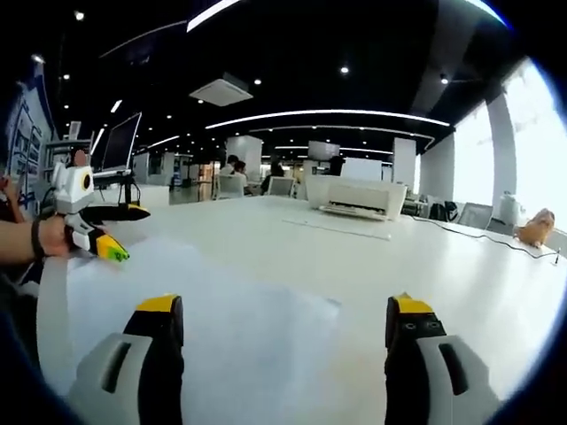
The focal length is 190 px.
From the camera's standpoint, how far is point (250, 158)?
4955 millimetres

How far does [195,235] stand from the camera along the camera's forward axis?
1.096 feet

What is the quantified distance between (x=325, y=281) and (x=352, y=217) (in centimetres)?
49.3

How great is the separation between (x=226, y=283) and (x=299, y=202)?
0.829m

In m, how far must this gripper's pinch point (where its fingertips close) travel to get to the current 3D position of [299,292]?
0.062

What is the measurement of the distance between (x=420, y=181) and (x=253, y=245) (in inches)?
259.71

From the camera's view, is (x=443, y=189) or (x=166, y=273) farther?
(x=443, y=189)

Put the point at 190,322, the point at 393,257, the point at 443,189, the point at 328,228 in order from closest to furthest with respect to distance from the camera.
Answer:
the point at 190,322
the point at 393,257
the point at 328,228
the point at 443,189

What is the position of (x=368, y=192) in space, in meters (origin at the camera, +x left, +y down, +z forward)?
(-0.336, -0.090, 0.683)

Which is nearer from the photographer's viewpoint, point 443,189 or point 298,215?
point 298,215

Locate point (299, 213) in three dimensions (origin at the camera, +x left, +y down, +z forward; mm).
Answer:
(-55, -5, 644)

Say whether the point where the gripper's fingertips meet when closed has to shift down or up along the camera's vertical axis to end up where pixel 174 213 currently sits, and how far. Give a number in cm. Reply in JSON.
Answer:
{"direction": "up", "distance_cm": 6.0}

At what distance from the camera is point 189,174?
4470mm

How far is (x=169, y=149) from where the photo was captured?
445.6cm

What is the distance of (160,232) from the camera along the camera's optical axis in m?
0.324

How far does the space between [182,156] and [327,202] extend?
16.272ft

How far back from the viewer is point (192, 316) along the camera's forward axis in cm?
12.6

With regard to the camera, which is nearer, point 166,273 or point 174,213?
point 166,273

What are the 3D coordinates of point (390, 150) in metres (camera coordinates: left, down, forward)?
(-3.313, -2.008, 4.909)

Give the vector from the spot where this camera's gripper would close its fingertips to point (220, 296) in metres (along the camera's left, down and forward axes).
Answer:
(0.073, 0.024, 0.035)

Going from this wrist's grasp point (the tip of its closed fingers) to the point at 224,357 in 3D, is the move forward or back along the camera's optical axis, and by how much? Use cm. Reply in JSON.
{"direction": "back", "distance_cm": 3.6}

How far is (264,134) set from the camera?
16.745ft

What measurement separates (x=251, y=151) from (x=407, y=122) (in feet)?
14.300

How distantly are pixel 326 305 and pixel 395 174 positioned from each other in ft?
18.365

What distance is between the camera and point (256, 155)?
4.993m

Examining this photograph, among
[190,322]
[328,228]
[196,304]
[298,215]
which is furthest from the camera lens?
[298,215]

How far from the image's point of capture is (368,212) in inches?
26.07
